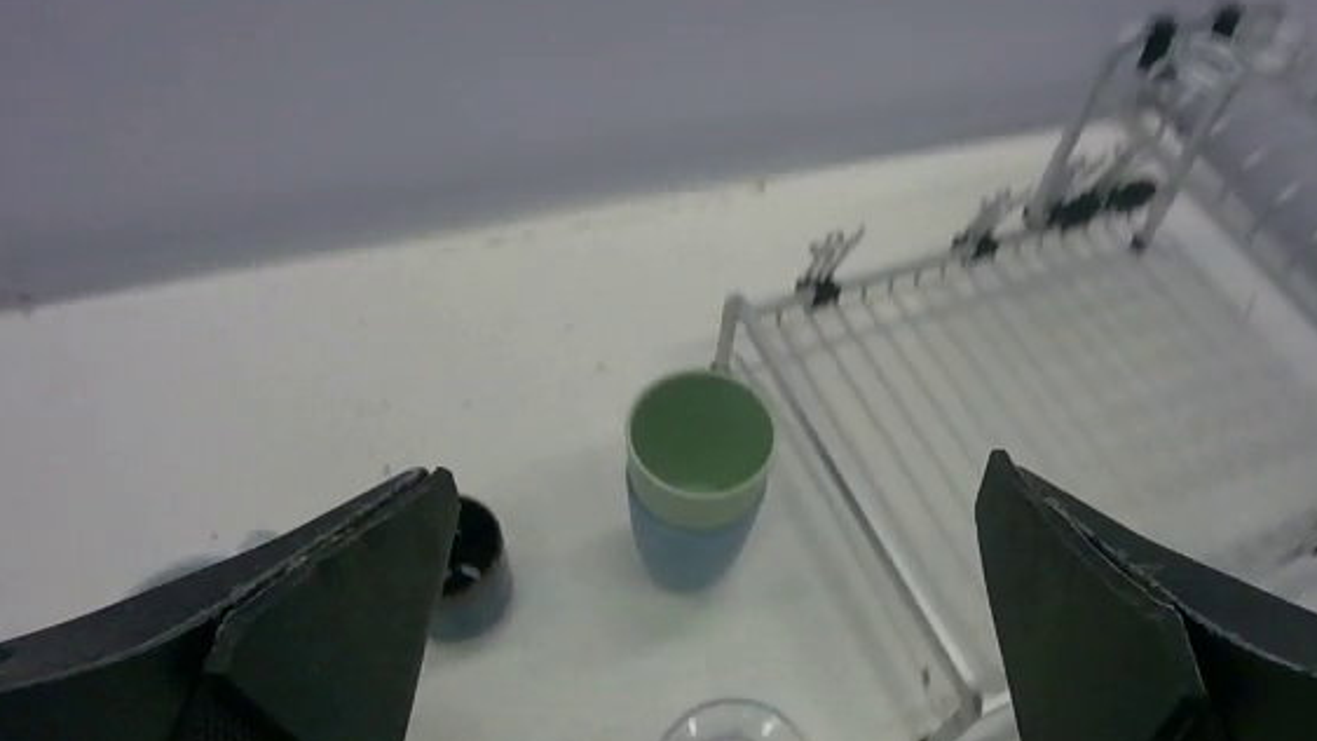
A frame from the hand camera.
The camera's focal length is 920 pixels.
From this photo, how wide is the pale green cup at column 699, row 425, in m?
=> About 0.077 metres.
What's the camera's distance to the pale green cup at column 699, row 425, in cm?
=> About 51.8 centimetres.
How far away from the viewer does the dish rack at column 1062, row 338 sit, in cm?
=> About 74.1 centimetres.
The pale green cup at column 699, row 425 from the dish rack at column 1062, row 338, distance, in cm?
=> About 36.4 centimetres.
